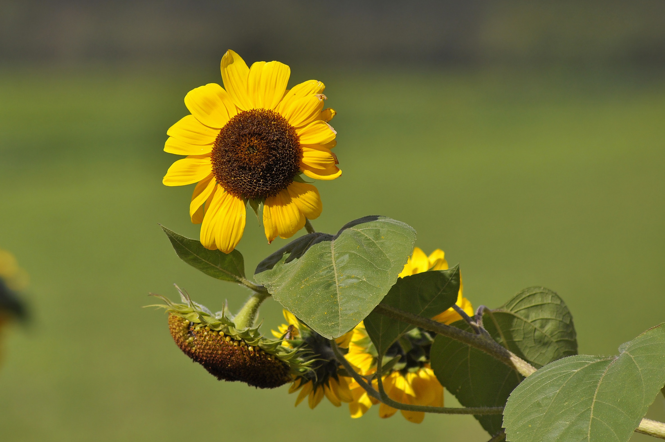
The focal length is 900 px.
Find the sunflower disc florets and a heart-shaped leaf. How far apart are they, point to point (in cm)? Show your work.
Sunflower disc florets: pixel (230, 347), depth ≈ 55.3 cm
Heart-shaped leaf: pixel (338, 273), depth ≈ 47.7 cm
Offset in the image plane ≈ 8.3 cm
Depth offset = 55.3 − 47.7 = 7.6 cm
Straight-line distance = √(offset in the image plane² + depth offset²) = √(8.3² + 7.6²) = 11.3 cm
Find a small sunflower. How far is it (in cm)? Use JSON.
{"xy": [252, 152], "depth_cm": 54.6}
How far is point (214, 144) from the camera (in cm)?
54.9
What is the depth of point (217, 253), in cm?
53.9
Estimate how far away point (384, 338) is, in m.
0.550
